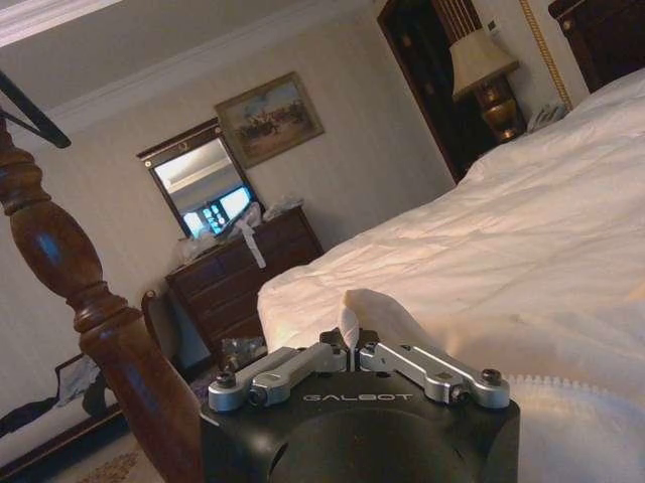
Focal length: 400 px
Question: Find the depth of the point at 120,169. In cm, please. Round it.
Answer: 333

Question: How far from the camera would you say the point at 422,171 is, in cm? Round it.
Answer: 389

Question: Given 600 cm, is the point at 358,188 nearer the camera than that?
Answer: Yes.

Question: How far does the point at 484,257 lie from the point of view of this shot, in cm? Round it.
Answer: 69

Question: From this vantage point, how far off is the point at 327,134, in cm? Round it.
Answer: 369

